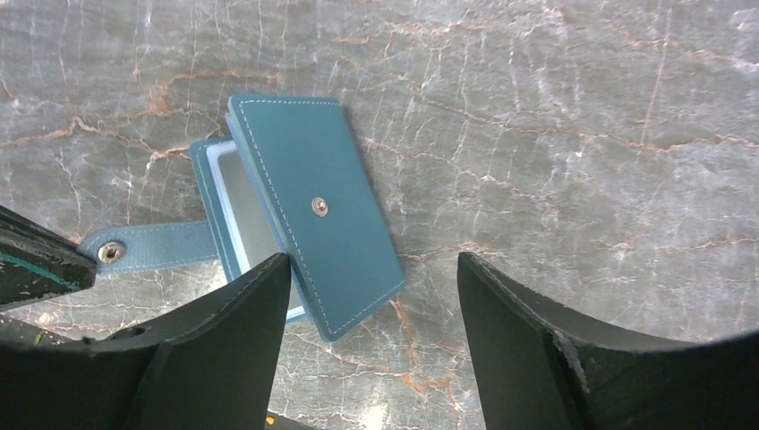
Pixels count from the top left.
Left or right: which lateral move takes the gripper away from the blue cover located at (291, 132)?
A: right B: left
A: right
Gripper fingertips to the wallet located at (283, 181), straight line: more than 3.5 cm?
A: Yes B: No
A: Yes
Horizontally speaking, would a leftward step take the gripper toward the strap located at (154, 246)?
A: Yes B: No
A: Yes
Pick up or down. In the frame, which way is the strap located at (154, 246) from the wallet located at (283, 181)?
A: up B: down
B: down
